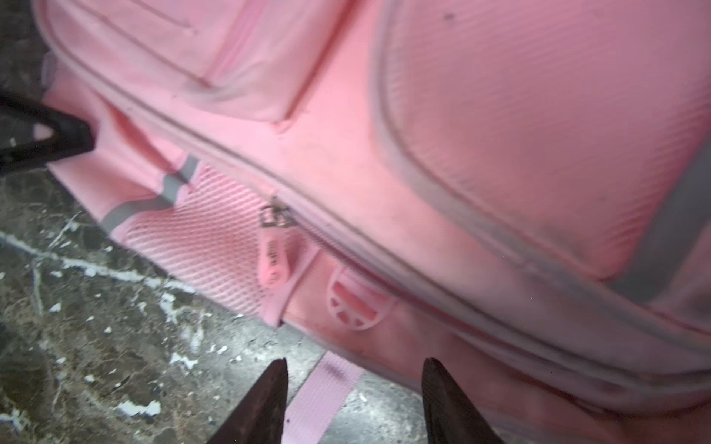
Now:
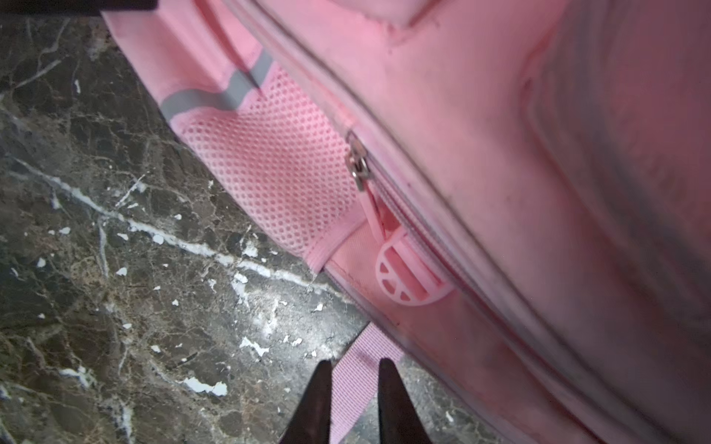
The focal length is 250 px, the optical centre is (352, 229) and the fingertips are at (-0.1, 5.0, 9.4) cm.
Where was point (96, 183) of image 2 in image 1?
[30, 228]
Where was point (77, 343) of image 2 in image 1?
[10, 386]
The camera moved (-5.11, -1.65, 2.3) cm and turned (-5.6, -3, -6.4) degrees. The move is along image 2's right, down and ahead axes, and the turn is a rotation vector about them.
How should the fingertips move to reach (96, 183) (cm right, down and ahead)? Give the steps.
Same point in image 1: (30, 228)
Lens distortion: small
Without the rotation = (30, 228) rotated by (5.6, 3, 6.4) degrees = (62, 171)
Shift in x = 62 - 96 = -34 px
Pixels from centre = 62 - 352 = -290 px
Depth = (focal length * move right - pixels from centre * move ahead) / shift = (250 * (-5.11) - (-290) * 2.3) / (-34) = (-1277.5 - (-667)) / (-34) = -610.5 / (-34) = 18.0 cm
Right of the camera = (x - centre x) * depth / focal length = (96 - 352) * 18.0 / 250 = -18.4 cm
Down from the camera = (y - centre y) * depth / focal length = (183 - 229) * 18.0 / 250 = -3.3 cm
Offset = (right, down, depth) - fingertips = (-18.4, -3.3, 18.0) - (-0.1, 5.0, 9.4) = (-18.3, -8.3, 8.6) cm
Between the fingers? no
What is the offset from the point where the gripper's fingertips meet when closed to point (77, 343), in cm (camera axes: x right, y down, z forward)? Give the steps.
Same point in image 1: (10, 386)
Lens distortion: small, but non-square pixels can throw off triangulation
Estimated depth: about 18.0 cm
Right of the camera: about -20.0 cm
Down from the camera: about 7.7 cm
Offset = (right, down, depth) - fingertips = (-20.0, 7.7, 18.0) - (-0.1, 5.0, 9.4) = (-19.9, 2.7, 8.6) cm
Between the fingers? no
